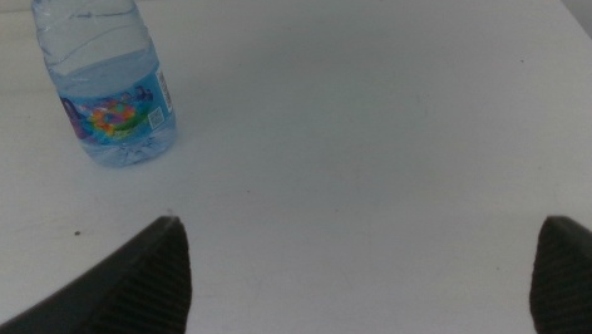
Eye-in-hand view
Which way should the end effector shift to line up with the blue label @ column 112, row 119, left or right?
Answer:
left
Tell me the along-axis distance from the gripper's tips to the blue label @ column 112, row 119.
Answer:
22.9 cm
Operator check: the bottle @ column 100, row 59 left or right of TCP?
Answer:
left
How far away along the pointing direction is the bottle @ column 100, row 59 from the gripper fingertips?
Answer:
22.5 cm
